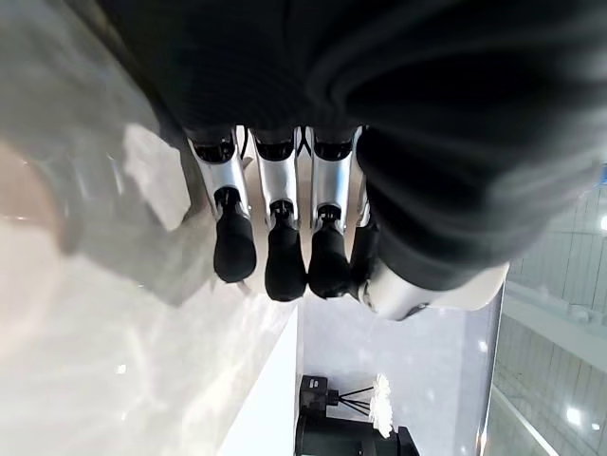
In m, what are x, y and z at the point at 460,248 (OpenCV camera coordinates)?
(0.035, 0.001, 0.067)

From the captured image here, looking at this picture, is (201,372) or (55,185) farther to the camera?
(201,372)

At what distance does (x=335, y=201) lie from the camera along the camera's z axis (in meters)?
0.135

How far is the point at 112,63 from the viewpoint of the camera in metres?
0.076

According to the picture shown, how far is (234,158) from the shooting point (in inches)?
4.57

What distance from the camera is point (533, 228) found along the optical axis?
6.1 centimetres

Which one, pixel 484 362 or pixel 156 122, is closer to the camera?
pixel 156 122

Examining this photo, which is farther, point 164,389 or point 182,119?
point 164,389

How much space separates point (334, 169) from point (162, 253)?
0.244ft

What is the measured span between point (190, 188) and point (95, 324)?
0.198 feet

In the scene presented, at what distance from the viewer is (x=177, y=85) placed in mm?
72

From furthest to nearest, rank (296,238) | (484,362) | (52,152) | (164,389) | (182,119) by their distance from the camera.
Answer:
(484,362)
(296,238)
(164,389)
(182,119)
(52,152)

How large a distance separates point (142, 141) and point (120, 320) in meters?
0.054

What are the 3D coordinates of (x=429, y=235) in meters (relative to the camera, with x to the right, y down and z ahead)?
(0.028, -0.002, 0.068)

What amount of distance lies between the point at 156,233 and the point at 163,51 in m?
0.057

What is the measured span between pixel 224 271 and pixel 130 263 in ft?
0.111

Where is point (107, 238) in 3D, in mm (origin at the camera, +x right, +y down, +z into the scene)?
(-55, -2, 81)

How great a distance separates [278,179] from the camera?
13.3 centimetres

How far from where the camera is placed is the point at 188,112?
3.18 inches

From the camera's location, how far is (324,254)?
12.8 centimetres

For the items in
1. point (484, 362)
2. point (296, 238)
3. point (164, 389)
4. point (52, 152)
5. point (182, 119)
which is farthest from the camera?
point (484, 362)

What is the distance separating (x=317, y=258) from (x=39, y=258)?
0.293 ft

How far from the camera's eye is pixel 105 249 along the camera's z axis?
8.0 cm
